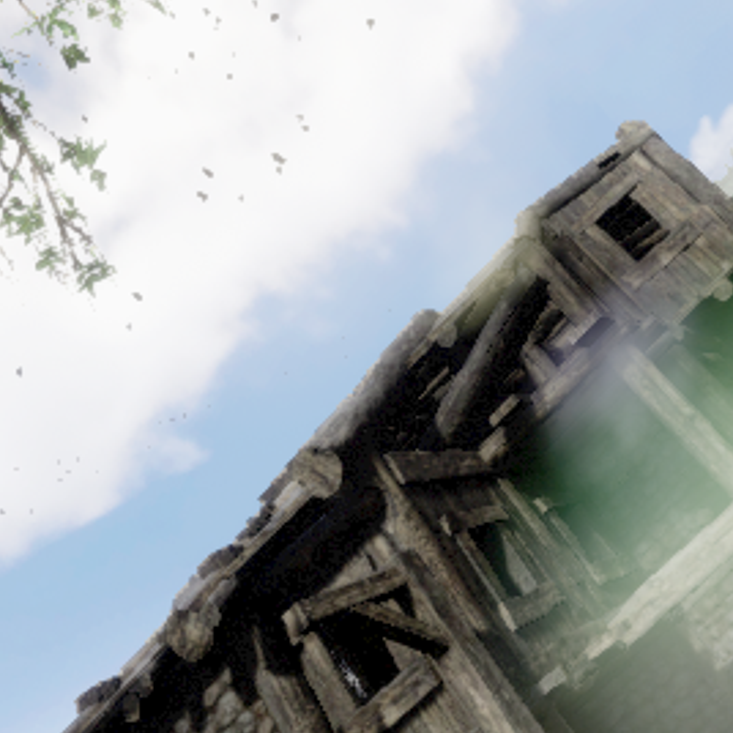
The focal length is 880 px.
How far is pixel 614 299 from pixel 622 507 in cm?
312

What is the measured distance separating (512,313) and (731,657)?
5627 mm

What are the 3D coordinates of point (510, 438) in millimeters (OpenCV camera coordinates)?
(1945, 947, 11362)

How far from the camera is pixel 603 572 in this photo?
11.3 meters

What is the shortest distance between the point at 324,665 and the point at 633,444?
219 inches

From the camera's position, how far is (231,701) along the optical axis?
10518mm

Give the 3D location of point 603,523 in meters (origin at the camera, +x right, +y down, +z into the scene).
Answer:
(3.58, 2.35, 12.77)

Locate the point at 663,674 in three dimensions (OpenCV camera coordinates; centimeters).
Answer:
(428, 439, 1218)

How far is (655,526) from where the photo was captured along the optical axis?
488 inches

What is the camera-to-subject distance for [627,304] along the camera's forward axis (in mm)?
12794

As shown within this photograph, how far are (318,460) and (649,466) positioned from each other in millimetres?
5653

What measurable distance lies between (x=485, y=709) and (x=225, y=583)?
138 inches

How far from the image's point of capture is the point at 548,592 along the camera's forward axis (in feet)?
33.3

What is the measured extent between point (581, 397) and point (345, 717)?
4.99m

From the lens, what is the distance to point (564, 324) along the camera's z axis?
18.2 meters

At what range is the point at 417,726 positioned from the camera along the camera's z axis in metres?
9.17

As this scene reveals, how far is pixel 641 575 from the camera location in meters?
12.3

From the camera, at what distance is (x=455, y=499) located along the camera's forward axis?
413 inches
